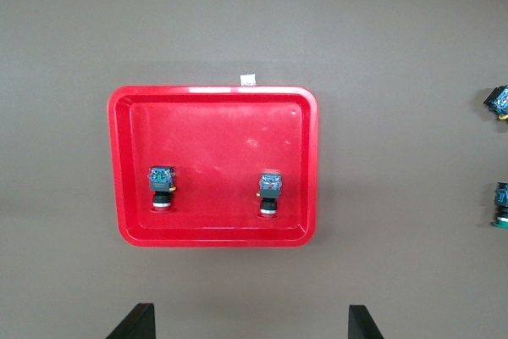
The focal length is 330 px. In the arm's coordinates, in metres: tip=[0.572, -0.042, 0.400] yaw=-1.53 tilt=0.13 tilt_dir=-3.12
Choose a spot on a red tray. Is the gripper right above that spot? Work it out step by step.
Red tray: at (221, 135)
Spot straight below the gripper: (267, 173)
Error right in the picture ≈ -0.075 m
Error up in the picture ≈ 0.063 m
Picture right, in the arm's axes = (cos(yaw), sin(yaw)) = (cos(-1.53), sin(-1.53)) = (0.041, -0.999)
Picture up, in the arm's axes = (-sin(yaw), cos(yaw)) = (0.999, 0.041)
Move = error right × picture right + error up × picture up = -0.075 × (0.041, -0.999) + 0.063 × (0.999, 0.041) = (0.060, 0.078) m
Target = tip + move = (0.572, -0.042) + (0.060, 0.078) = (0.632, 0.036) m
Distance to move = √(0.060² + 0.078²) = 0.098 m
Lined up (within 0.02 m)? 0.098 ≥ 0.02, so no
